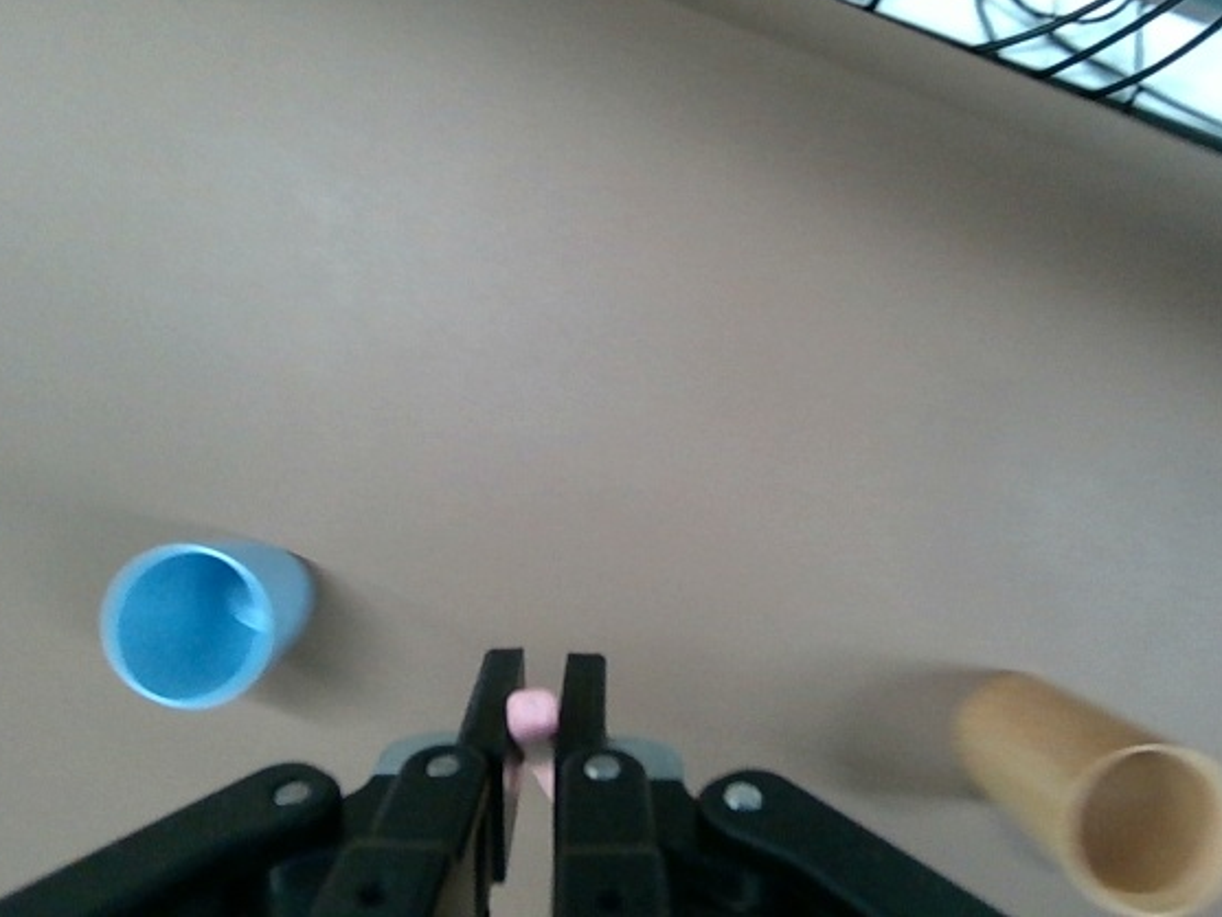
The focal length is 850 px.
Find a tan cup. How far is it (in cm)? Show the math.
Location: (1141, 819)
Edges: (1062, 868), (1129, 725)
Apparent size = √((1129 − 1062)² + (868 − 725)²) = 158 px
Actual size ≈ 7.6 cm
Depth = focal length × actual size / apparent size = 850 × 7.6 / 158 = 40.9 cm
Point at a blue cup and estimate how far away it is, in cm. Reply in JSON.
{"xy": [200, 619], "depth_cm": 48.1}
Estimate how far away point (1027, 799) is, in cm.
43.2
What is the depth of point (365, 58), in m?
0.534
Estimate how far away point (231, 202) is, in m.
0.528
